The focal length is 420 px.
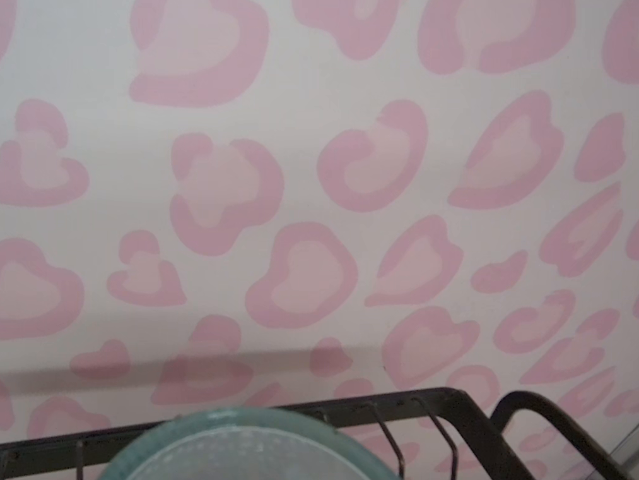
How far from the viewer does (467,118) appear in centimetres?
24.8

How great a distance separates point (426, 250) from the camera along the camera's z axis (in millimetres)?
283

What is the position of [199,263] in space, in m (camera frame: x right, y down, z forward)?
(-0.070, 0.013, 0.234)

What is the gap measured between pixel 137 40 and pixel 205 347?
168mm

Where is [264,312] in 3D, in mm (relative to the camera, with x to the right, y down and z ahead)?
(-36, 44, 265)

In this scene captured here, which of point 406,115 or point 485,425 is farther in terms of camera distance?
point 406,115

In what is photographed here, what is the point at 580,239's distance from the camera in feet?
1.047

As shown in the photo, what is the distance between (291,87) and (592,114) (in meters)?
0.170

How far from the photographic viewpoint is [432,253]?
28.5 centimetres

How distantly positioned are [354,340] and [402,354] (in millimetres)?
44

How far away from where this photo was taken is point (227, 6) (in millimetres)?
185

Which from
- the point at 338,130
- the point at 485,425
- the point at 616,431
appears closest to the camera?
the point at 485,425

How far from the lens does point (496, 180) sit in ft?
0.900

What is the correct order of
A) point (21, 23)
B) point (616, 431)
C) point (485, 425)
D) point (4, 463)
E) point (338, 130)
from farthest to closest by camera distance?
point (616, 431) > point (338, 130) > point (485, 425) > point (21, 23) > point (4, 463)

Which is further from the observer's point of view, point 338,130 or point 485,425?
point 338,130

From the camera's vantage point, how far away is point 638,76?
27.0 cm

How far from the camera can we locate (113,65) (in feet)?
0.582

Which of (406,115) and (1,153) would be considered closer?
(1,153)

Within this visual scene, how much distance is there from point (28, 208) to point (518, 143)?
26.2 centimetres

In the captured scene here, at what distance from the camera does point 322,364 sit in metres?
0.303

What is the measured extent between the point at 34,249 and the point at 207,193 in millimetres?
95

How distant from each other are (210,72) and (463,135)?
0.453ft

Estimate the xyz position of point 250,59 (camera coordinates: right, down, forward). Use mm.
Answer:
(-33, -75, 197)
